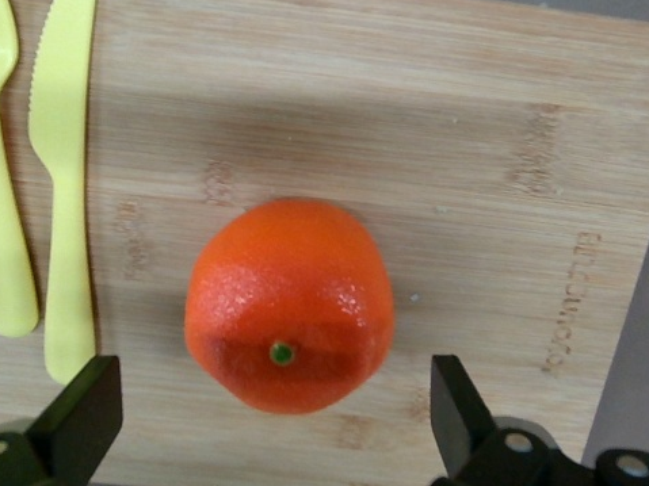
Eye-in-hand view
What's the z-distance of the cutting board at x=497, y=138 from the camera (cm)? 20.5 centimetres
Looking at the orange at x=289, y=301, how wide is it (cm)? 6.9 centimetres
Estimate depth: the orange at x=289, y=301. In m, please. 0.162 metres
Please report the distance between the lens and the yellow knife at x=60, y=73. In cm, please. 19.5 centimetres
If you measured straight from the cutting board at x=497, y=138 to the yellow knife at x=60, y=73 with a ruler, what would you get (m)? 0.169 metres
